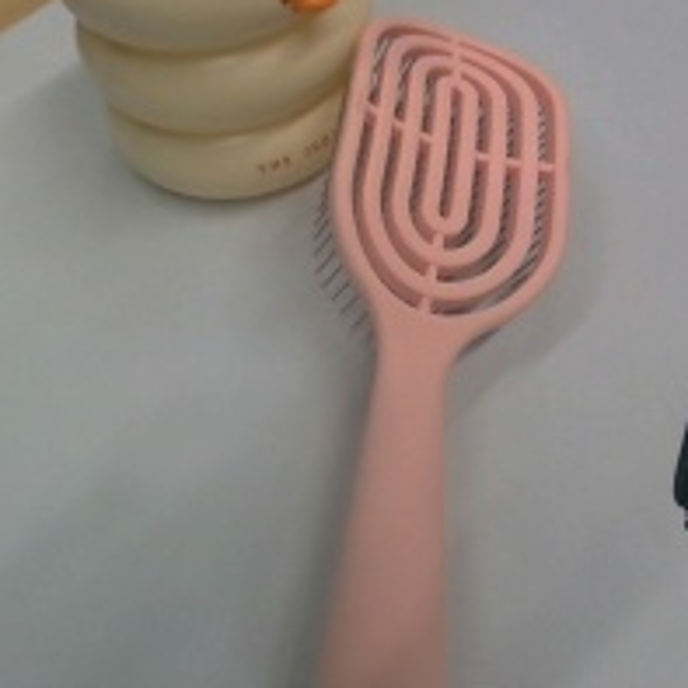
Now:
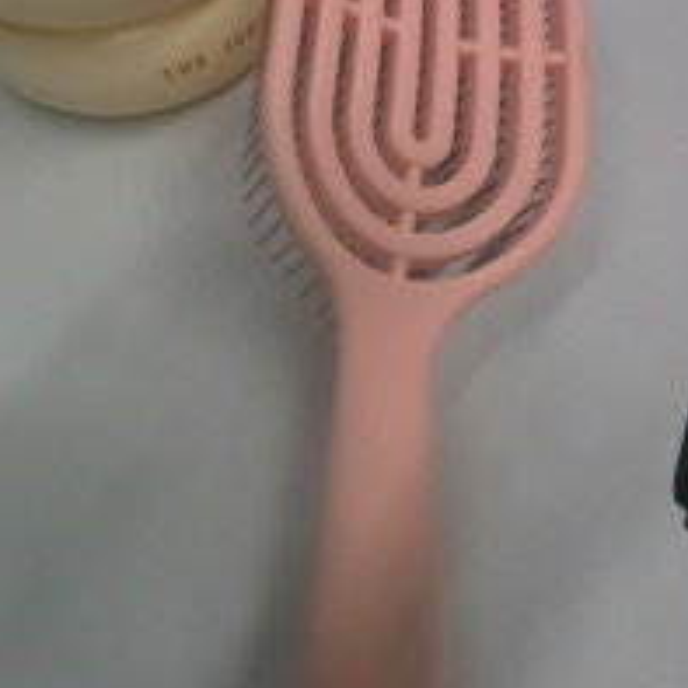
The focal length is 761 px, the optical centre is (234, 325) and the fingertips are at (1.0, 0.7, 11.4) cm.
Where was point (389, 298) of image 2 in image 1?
[417, 326]
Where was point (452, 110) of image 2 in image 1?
[468, 198]
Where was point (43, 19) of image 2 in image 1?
[177, 123]
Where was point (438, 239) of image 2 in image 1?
[454, 286]
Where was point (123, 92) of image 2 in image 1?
[228, 181]
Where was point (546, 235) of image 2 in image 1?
[536, 288]
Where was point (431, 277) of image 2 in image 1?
[449, 313]
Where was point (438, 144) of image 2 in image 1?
[456, 221]
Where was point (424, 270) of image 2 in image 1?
[443, 308]
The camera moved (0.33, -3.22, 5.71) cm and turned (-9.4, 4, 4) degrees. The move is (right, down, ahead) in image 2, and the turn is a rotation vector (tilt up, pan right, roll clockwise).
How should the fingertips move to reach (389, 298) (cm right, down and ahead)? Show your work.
Match in image 1: (417, 326)
Lens distortion: small
Corrected for the turn = (417, 326) rotated by (9.4, -4, -4) degrees = (359, 190)
Parallax in y = 190 − 298 = -108 px
Pixels from centre = 190 − 325 = -135 px
Depth = (focal length × move down − pixels from centre × move ahead) ÷ parallax = (761 × (-3.22) − (-135) × 5.71) ÷ (-108) = (-2450.42 − (-770.85)) ÷ (-108) = -1679.57 ÷ (-108) = 15.6 cm
Right of the camera = (x − centre x) × depth ÷ focal length = (389 − 234) × 15.6 ÷ 761 = 3.2 cm
Down from the camera = (y − centre y) × depth ÷ focal length = (298 − 325) × 15.6 ÷ 761 = -0.6 cm
Offset = (right, down, depth) − fingertips = (3.2, -0.6, 15.6) − (1.0, 0.7, 11.4) = (2.2, -1.3, 4.2) cm
Is that point where the fingertips would close? no
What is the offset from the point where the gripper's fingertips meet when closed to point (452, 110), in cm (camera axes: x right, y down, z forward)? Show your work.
Match in image 1: (468, 198)
Lens distortion: small
Corrected for the turn = (468, 198) rotated by (9.4, -4, -4) degrees = (406, 54)
Parallax in y = 54 − 110 = -56 px
Pixels from centre = 54 − 325 = -271 px
Depth = (focal length × move down − pixels from centre × move ahead) ÷ parallax = (761 × (-3.22) − (-271) × 5.71) ÷ (-56) = (-2450.42 − (-1547.41)) ÷ (-56) = -903.01 ÷ (-56) = 16.1 cm
Right of the camera = (x − centre x) × depth ÷ focal length = (452 − 234) × 16.1 ÷ 761 = 4.6 cm
Down from the camera = (y − centre y) × depth ÷ focal length = (110 − 325) × 16.1 ÷ 761 = -4.5 cm
Offset = (right, down, depth) − fingertips = (4.6, -4.5, 16.1) − (1.0, 0.7, 11.4) = (3.6, -5.2, 4.7) cm
Is that point where the fingertips would close? no
